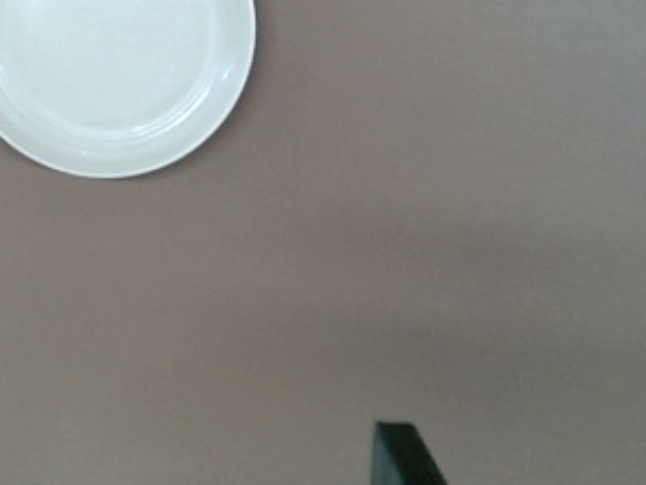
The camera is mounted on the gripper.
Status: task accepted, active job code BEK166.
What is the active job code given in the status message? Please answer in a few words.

BEK166

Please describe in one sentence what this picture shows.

A shiny, pale plate lies partly in view at the upper left of a plain brownish-grey surface, with a dark tip visible at the bottom edge.

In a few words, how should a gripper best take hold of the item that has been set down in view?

Gently, by its rim

Range to the beige plate at (104,28) (cm)? Digits only.

53.1

Could you tell me how far apart the point at (576,237) and the beige plate at (104,28) really are (cm)? Digits only.

36.5

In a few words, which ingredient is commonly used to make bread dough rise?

Yeast

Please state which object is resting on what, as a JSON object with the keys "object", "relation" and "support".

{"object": "white plate", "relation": "on", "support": "brownish-grey surface"}

Depth to the point at (335,460), please. (Unit: cm) Digits only.

65.3

How far off is the point at (477,404) from whoever took this picture (cm)? Digits only.

65.6

